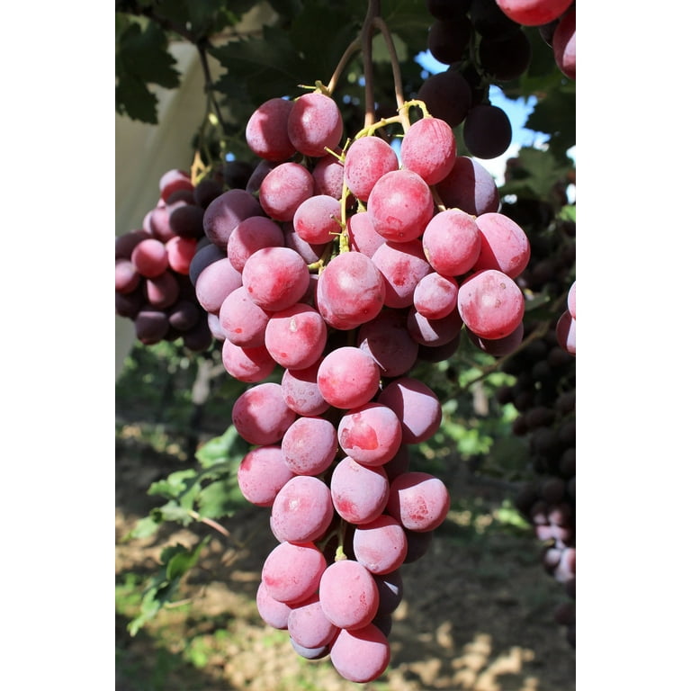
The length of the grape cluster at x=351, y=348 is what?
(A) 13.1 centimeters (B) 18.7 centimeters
(B)
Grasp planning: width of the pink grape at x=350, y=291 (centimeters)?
2.2 centimeters
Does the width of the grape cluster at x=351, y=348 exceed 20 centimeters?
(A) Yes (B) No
(B)
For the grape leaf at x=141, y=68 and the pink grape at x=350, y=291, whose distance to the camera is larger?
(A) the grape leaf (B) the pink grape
(A)
